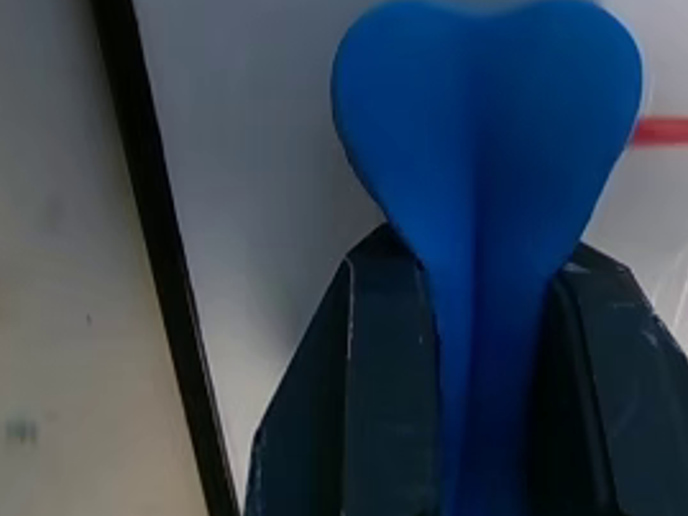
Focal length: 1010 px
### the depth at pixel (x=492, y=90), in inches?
I'd say 4.1 inches.

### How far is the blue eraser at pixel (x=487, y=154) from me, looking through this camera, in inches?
Estimated at 4.1 inches.

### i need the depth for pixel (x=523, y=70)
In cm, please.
Estimated at 10.3 centimeters.

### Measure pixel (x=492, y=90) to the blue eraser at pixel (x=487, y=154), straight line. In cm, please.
About 0.7 centimeters, straight-line.

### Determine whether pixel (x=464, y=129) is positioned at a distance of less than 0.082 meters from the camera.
No

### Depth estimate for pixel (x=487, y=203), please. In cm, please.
It's roughly 10.4 centimeters from the lens.

